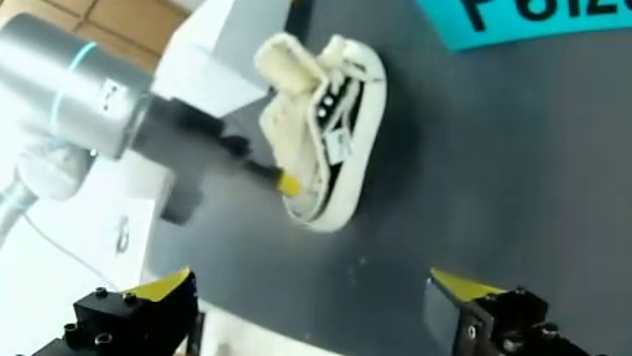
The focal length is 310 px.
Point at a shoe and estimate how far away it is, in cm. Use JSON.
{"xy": [322, 117], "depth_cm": 32.6}
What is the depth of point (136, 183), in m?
1.476
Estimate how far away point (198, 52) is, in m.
0.866
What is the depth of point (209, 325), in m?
1.581
